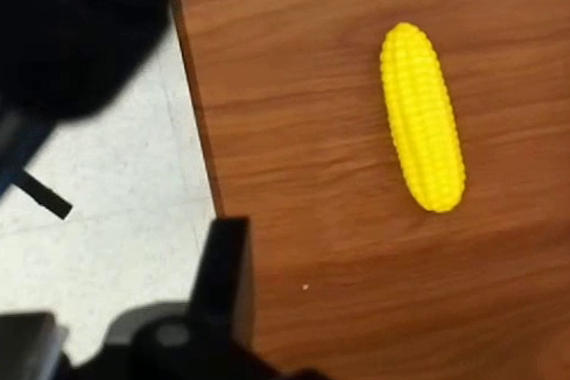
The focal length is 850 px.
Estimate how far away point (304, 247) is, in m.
0.44
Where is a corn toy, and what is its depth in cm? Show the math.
Location: (424, 118)
Endpoints: (398, 24), (443, 212)
Span in the image = sqrt((443 - 398)^2 + (212 - 24)^2) = 193 px
Physical span: about 9.3 cm
Depth = focal length * physical span / span in the image = 850 * 9.3 / 193 = 41.0 cm
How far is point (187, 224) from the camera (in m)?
1.25
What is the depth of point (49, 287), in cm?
127.6
